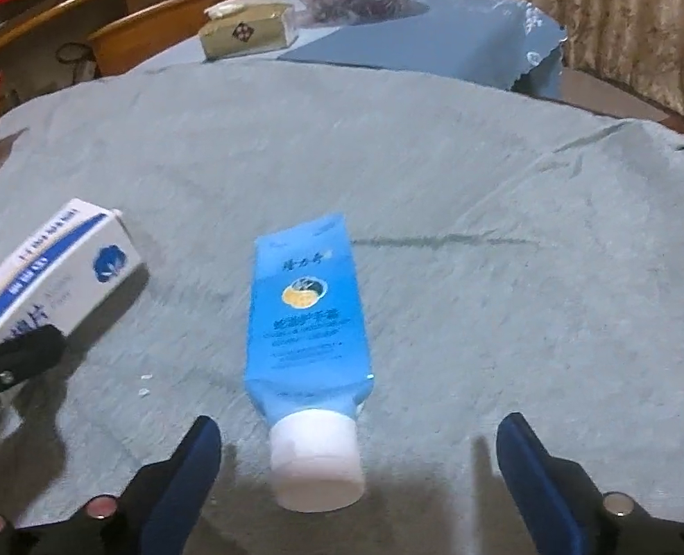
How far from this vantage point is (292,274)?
7.25 inches

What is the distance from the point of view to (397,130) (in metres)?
0.279

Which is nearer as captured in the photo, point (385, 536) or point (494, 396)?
point (385, 536)

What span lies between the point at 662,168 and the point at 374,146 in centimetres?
18.9

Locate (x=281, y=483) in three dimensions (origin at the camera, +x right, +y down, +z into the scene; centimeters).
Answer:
(-1.8, 5.9, 11.1)

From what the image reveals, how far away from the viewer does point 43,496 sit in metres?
0.130

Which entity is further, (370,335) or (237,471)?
(370,335)

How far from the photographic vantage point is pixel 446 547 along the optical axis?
0.106 m

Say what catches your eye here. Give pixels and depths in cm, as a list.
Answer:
- white cap [316, 463]: 11.0 cm
- grey cloth [498, 179]: 22.5 cm

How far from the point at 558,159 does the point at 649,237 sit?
80 millimetres

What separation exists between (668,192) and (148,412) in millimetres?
293

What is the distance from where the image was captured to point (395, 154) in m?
0.258

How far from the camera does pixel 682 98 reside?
4.371 ft

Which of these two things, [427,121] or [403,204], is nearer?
[403,204]

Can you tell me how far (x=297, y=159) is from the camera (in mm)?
271

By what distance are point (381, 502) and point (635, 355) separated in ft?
0.367

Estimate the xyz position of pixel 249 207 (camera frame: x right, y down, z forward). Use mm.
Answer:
(-54, -41, 241)

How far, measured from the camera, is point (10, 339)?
0.446ft
